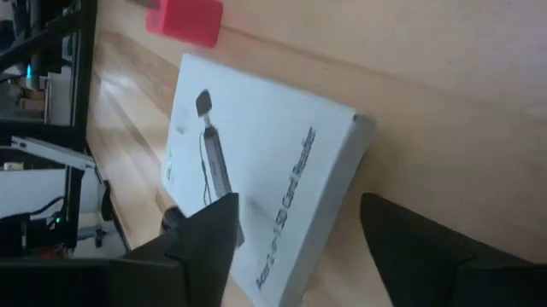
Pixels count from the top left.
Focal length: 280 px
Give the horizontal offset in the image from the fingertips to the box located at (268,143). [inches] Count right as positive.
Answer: -0.5
